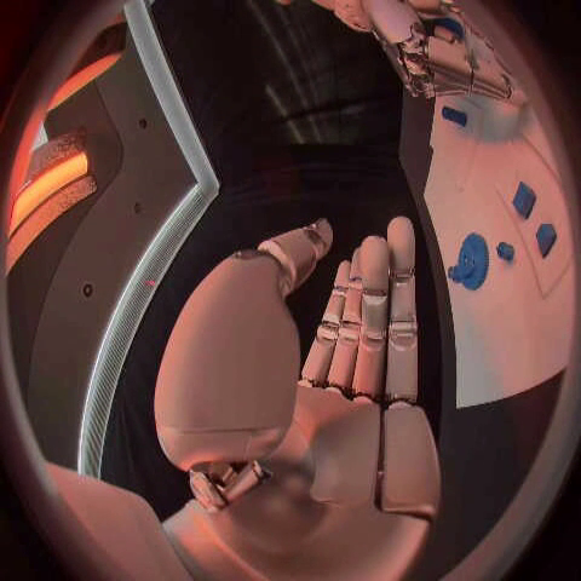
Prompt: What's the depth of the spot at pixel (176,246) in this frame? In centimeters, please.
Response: About 108.5 cm

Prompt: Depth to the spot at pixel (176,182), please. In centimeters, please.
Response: About 107.5 cm

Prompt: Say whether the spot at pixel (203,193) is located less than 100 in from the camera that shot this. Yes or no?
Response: Yes

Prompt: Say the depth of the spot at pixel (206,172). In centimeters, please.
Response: About 130.3 cm

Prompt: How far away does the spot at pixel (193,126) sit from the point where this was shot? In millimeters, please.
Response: About 1116 mm

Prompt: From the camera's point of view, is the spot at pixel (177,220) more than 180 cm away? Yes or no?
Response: No

